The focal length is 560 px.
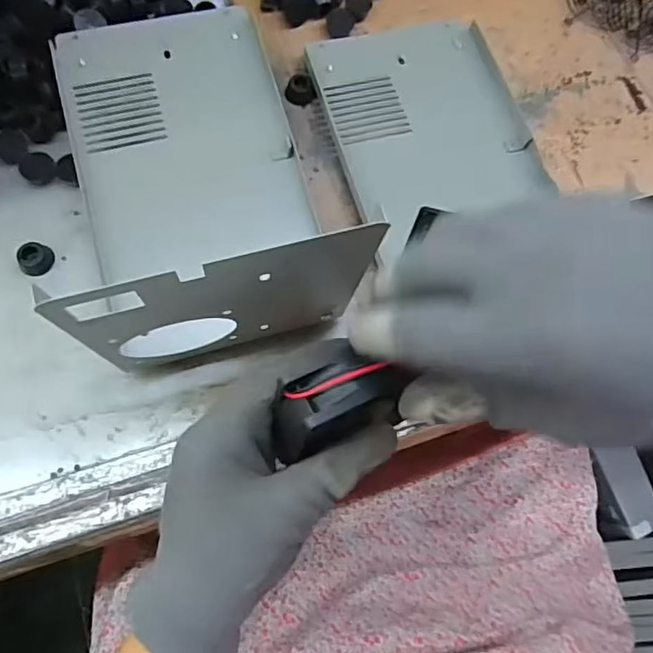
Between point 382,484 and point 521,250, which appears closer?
point 521,250

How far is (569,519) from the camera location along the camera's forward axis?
1.619 ft

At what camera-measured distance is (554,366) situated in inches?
6.18

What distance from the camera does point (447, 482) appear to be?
533 mm

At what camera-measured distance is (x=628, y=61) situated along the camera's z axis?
1.685 ft

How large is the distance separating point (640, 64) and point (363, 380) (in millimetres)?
473

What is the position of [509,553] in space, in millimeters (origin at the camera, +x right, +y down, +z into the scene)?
(155, 193, 480)

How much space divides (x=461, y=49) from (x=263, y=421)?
0.403 metres

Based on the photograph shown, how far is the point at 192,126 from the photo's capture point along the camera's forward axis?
0.419 meters

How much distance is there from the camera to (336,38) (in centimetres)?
48.6

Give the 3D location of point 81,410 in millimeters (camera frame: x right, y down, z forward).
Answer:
(-166, 57, 373)

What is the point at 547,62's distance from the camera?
0.507 meters

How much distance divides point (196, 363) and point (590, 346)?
281mm

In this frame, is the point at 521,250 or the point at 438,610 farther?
the point at 438,610

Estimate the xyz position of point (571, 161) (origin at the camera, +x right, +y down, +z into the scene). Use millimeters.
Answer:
(206, -139, 477)

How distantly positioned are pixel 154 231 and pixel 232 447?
0.211 metres

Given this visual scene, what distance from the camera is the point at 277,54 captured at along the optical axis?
18.95 inches

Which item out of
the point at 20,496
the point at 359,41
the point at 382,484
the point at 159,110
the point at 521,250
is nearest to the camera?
the point at 521,250

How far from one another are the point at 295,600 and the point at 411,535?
0.407 feet

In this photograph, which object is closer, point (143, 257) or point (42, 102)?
point (143, 257)

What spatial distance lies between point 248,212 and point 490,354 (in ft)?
0.926

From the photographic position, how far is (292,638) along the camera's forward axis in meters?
0.420

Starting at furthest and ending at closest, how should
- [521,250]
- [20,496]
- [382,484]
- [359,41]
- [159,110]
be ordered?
[382,484]
[359,41]
[159,110]
[20,496]
[521,250]
